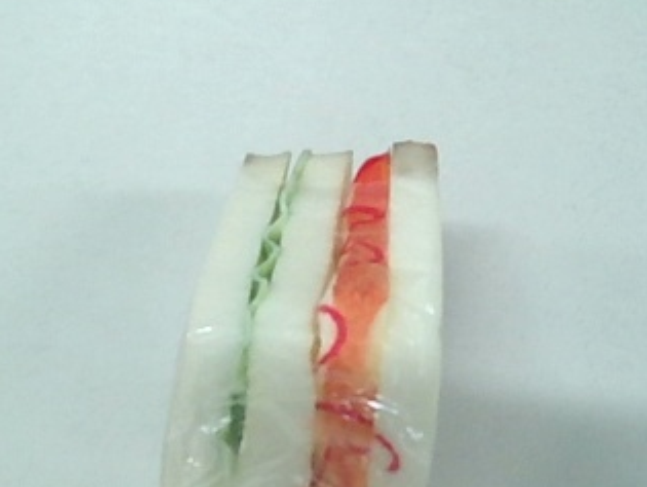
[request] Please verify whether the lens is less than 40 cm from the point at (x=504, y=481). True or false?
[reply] True
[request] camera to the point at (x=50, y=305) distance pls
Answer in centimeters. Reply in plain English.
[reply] I'd say 27.6 cm.
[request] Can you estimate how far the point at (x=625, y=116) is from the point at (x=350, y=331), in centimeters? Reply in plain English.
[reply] Straight line: 17.7 cm.
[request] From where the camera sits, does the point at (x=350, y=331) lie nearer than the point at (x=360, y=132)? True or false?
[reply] True
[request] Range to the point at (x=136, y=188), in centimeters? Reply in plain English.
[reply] Estimated at 27.5 cm.
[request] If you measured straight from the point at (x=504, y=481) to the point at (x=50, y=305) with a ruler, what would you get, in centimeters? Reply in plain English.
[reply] They're about 17.0 cm apart.
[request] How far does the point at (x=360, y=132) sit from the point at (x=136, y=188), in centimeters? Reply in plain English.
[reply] roughly 7.8 cm
